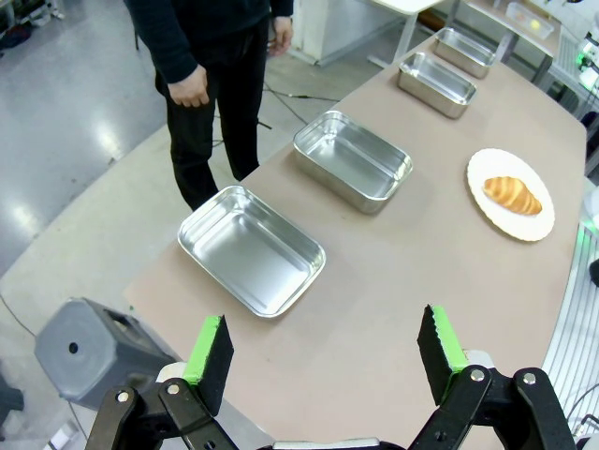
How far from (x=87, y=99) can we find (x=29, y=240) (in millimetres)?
1085

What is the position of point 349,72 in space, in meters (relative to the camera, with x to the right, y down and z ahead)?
(0.341, -1.082, 2.155)

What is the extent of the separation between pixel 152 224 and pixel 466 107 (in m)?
1.415

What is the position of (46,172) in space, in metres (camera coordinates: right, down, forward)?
(-1.529, -0.350, 1.626)

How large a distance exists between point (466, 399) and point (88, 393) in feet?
3.250

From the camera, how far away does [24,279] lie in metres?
1.317

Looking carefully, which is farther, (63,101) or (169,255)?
(63,101)

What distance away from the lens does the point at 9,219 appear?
4.777 ft

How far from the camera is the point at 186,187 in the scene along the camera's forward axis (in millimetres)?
1264

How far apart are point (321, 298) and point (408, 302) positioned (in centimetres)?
13.2

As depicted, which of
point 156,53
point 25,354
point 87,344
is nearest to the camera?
point 156,53

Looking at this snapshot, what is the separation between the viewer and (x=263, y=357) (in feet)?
1.411

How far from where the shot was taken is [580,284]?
67.8 cm

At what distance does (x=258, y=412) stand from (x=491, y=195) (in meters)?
0.542

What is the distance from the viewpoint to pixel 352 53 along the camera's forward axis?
227.9cm

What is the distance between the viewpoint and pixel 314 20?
1.914 metres

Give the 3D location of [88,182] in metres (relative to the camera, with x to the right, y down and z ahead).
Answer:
(-1.166, -0.263, 1.611)

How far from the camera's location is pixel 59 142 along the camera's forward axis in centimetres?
173.5

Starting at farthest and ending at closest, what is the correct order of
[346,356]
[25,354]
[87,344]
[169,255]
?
[25,354] > [87,344] > [169,255] > [346,356]

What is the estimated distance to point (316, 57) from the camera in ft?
6.996

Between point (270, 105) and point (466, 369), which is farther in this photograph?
point (270, 105)

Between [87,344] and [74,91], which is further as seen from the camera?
[74,91]

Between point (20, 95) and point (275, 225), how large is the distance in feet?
9.620
